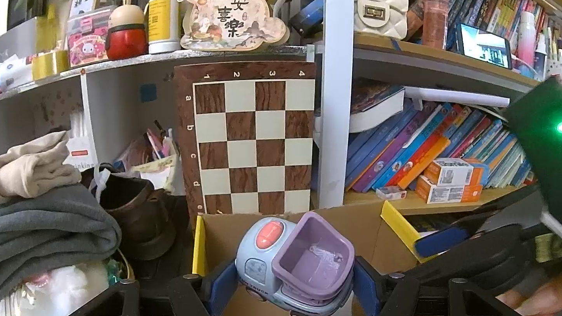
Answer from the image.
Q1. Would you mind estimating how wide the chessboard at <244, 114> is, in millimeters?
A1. roughly 144 mm

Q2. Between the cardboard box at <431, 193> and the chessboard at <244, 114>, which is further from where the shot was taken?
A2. the cardboard box

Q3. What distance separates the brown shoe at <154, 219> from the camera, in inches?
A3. roughly 12.9 in

